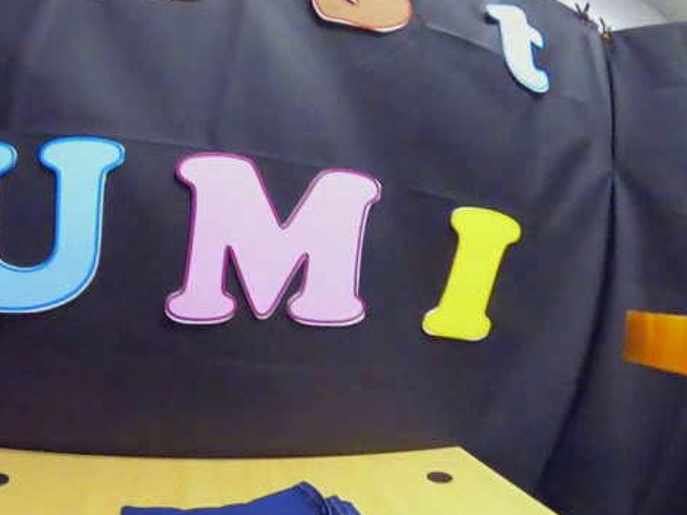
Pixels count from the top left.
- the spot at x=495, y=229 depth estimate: 0.944 metres
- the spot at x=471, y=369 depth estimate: 0.973 metres
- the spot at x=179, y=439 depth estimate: 0.761 metres
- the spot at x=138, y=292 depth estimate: 0.684 metres
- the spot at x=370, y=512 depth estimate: 0.663 metres
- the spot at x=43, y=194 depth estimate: 0.604 metres
